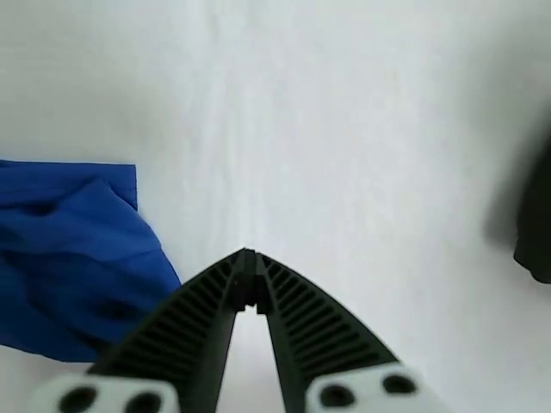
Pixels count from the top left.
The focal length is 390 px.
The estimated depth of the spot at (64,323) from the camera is 20.3 centimetres.
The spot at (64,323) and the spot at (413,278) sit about 18.3 centimetres from each other.
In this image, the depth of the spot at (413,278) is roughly 20.3 centimetres.
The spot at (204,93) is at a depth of 18.9 centimetres.
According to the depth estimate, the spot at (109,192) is 18.8 centimetres from the camera.
